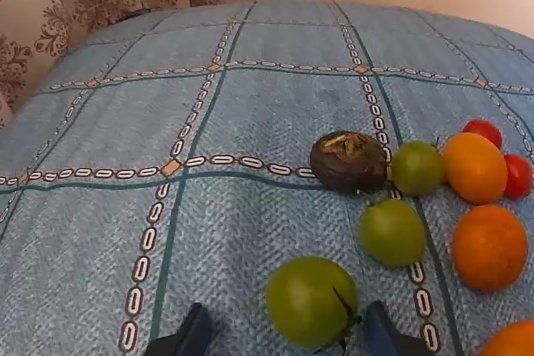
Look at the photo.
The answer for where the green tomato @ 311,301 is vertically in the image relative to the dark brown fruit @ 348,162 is down.
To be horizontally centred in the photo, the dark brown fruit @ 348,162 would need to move left.
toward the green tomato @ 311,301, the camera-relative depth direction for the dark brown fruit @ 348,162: closer
